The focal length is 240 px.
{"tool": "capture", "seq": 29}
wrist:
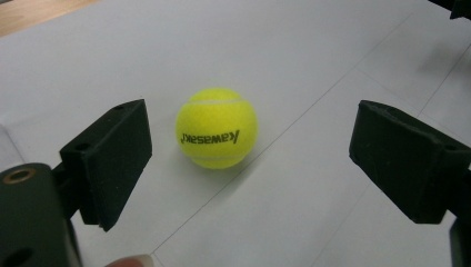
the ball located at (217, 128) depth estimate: 6.7 inches
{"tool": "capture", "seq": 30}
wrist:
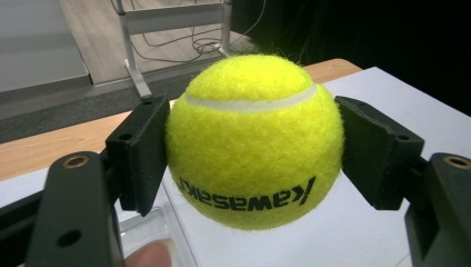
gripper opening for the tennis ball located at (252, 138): 2.8 inches
